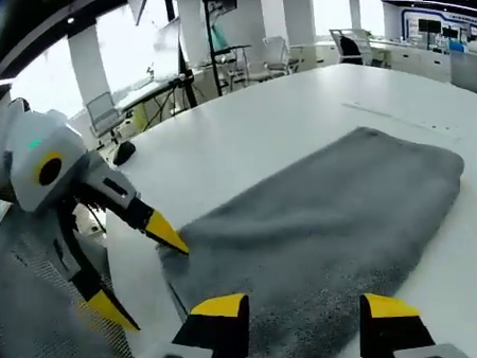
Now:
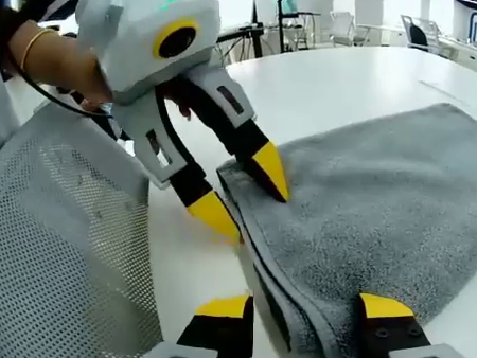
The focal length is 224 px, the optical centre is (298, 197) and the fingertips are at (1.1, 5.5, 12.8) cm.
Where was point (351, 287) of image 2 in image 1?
[259, 336]
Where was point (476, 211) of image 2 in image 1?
[388, 243]
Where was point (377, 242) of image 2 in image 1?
[280, 297]
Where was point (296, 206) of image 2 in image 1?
[208, 276]
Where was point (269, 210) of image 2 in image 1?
[187, 283]
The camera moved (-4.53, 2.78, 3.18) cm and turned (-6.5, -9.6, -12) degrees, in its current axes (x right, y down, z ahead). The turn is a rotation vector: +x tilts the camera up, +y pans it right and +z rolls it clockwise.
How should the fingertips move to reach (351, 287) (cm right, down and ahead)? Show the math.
Match in image 1: (259, 336)
Lens distortion: too large to triangulate
Depth ≈ 11.9 cm
Right of the camera ≈ 3.0 cm
Down from the camera ≈ 5.2 cm
Offset = (right, down, depth) − fingertips = (3.0, 5.2, 11.9) − (1.1, 5.5, 12.8) = (1.9, -0.3, -0.9) cm
Would closing now pinch that exact spot? yes
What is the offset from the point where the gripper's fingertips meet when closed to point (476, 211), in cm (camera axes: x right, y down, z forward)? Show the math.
Match in image 1: (388, 243)
Lens distortion: too large to triangulate
Depth ≈ 14.4 cm
Right of the camera ≈ 14.9 cm
Down from the camera ≈ 1.2 cm
Offset = (right, down, depth) − fingertips = (14.9, 1.2, 14.4) − (1.1, 5.5, 12.8) = (13.8, -4.3, 1.6) cm
Would closing now pinch that exact spot? no
